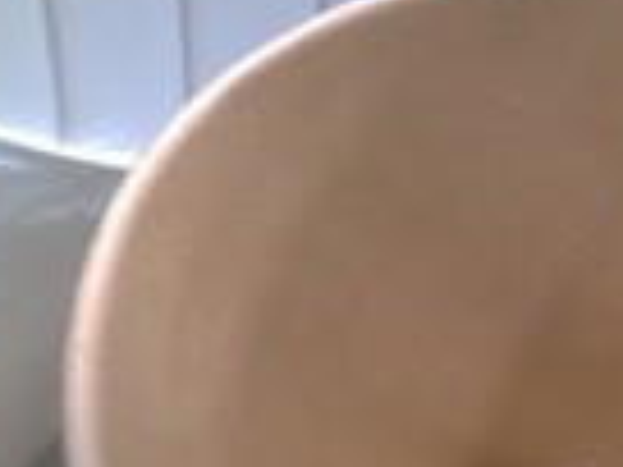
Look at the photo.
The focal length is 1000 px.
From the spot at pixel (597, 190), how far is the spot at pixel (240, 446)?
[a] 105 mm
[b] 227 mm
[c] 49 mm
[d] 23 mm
c

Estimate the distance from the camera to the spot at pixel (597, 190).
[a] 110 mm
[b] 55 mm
a

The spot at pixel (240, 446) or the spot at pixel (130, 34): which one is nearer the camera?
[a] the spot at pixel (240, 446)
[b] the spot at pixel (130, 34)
a

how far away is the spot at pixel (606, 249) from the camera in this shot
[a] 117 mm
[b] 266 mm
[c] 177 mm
a

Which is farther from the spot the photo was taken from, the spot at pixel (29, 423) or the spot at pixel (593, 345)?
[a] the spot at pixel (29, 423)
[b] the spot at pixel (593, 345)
a

